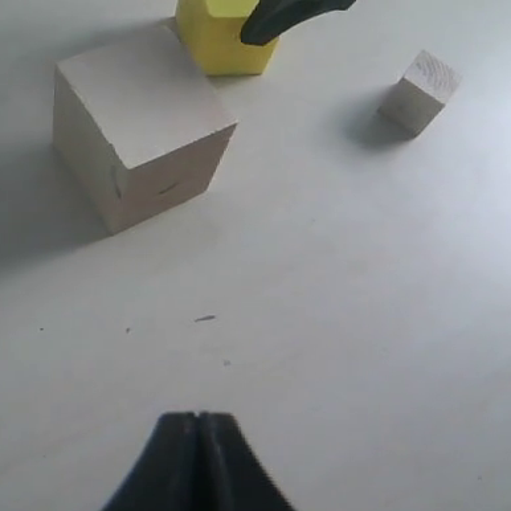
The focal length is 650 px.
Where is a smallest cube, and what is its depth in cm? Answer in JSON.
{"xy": [412, 105], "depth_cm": 50.3}
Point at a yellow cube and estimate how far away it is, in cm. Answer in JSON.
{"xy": [208, 23], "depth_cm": 44.8}
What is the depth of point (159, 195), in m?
0.415
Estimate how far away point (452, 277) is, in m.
0.478
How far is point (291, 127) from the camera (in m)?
0.500
